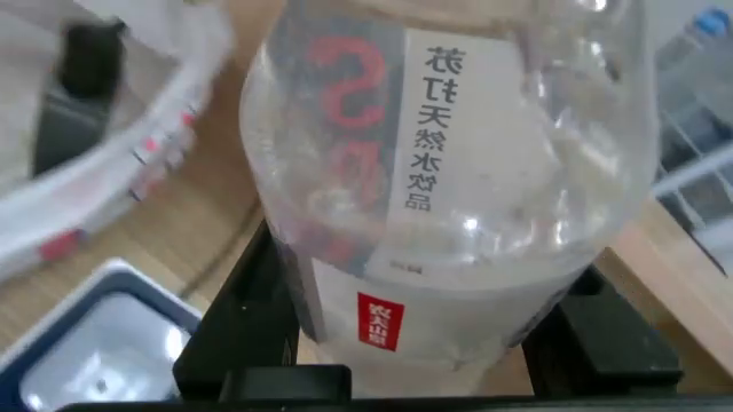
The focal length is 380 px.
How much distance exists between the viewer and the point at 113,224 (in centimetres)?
30.4

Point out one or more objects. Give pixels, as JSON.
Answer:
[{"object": "clear water bottle", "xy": [459, 196]}]

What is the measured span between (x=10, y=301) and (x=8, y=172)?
9.8 centimetres

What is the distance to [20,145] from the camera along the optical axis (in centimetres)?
28.5

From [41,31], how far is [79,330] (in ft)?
0.79

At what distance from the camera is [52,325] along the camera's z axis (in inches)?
7.76

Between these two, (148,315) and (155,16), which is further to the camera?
(155,16)

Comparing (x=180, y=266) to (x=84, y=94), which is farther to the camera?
(x=180, y=266)

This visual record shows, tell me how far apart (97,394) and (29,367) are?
0.117ft

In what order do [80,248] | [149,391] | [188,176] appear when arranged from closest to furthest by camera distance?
[149,391] < [80,248] < [188,176]

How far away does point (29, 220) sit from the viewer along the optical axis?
0.20 meters

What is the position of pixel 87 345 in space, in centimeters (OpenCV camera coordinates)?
(-16.0, 8.1, 21.0)

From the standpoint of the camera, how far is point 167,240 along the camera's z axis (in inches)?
12.89

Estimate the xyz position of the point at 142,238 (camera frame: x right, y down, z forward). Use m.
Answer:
(-0.191, 0.030, 0.315)

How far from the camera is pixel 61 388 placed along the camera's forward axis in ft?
0.64

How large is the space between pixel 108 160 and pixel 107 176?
11mm

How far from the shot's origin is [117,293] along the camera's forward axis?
22.9 cm

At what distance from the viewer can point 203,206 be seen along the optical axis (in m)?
0.37
